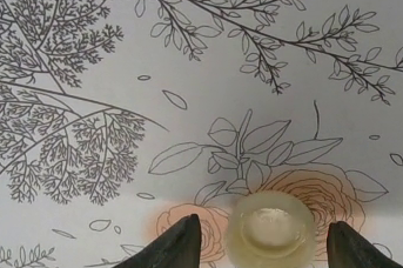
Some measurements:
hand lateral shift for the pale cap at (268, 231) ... Right by 2 mm
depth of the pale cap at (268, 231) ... 155 mm
